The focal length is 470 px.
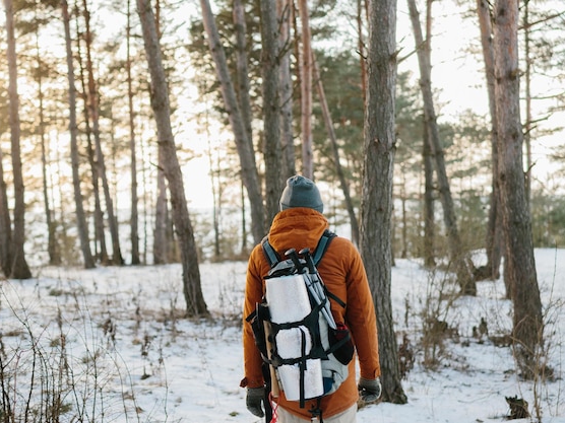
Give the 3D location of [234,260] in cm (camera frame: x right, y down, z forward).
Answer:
(-183, 185, 1802)

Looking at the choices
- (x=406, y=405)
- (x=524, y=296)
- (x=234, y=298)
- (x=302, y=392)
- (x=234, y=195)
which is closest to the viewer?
(x=302, y=392)

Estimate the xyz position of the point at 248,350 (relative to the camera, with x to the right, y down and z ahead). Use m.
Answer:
(-0.20, 0.81, 2.76)

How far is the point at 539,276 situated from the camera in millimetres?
14509

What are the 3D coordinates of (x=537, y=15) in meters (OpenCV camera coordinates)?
(7.78, -5.99, 14.42)

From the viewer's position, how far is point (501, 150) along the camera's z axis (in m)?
6.14

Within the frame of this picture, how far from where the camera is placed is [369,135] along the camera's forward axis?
4487mm

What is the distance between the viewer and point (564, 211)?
29.6 metres

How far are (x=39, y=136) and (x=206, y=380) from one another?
22922 mm

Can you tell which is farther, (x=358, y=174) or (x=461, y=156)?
(x=461, y=156)

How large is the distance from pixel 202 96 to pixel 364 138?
2052 cm

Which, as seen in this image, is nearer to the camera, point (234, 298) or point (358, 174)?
point (234, 298)

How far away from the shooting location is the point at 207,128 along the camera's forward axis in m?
27.2

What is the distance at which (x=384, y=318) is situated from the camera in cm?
450

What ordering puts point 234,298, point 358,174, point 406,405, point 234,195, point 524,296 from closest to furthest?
point 406,405, point 524,296, point 234,298, point 358,174, point 234,195

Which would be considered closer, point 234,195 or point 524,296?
point 524,296

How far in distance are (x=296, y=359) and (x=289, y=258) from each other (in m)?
0.53

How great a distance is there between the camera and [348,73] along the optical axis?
19.4 metres

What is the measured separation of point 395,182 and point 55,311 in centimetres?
3236

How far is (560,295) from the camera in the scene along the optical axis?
416 inches

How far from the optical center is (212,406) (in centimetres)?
438

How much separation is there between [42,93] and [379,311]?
56.4 feet

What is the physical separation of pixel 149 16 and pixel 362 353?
6742mm
